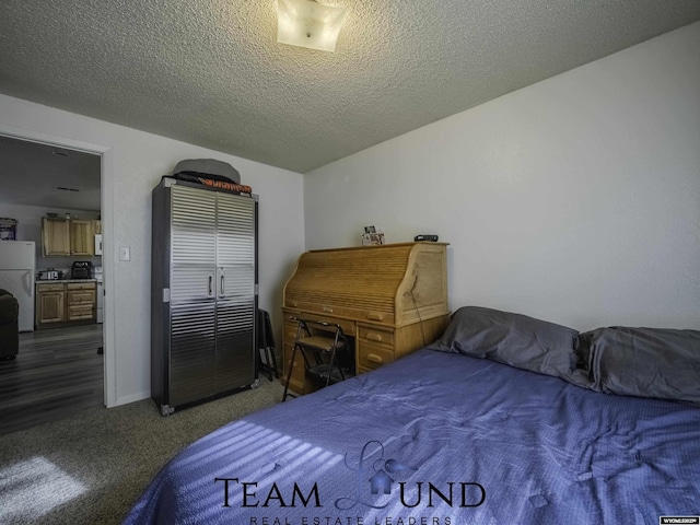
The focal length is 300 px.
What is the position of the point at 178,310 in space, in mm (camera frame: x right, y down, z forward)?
(-1430, 397, 2520)

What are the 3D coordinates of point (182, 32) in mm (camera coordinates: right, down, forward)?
(-893, -1225, 1604)

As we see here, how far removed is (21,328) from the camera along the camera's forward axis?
5.44 m

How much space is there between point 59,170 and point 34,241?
3512 millimetres

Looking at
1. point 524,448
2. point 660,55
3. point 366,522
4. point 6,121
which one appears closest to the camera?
point 366,522

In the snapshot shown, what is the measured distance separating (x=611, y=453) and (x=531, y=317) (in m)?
1.08

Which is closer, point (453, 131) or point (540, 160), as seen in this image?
point (540, 160)

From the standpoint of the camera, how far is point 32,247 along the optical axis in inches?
224

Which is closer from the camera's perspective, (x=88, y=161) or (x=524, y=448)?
(x=524, y=448)

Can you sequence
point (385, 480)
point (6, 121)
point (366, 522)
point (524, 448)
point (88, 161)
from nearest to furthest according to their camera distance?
1. point (366, 522)
2. point (385, 480)
3. point (524, 448)
4. point (6, 121)
5. point (88, 161)

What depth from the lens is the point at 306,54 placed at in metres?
1.78

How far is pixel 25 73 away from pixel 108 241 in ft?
4.06

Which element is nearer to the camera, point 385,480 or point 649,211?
point 385,480

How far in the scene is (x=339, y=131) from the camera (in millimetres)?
2824

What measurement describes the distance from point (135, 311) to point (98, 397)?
89 centimetres

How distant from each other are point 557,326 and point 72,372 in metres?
4.80

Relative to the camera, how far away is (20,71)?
6.27 ft

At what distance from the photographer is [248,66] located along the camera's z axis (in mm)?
1879

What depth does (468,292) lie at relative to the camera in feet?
8.16

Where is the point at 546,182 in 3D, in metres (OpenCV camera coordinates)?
(1.37, -0.56, 2.10)

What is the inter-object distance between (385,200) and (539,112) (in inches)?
56.5

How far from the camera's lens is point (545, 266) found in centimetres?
210

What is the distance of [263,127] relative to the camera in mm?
2697
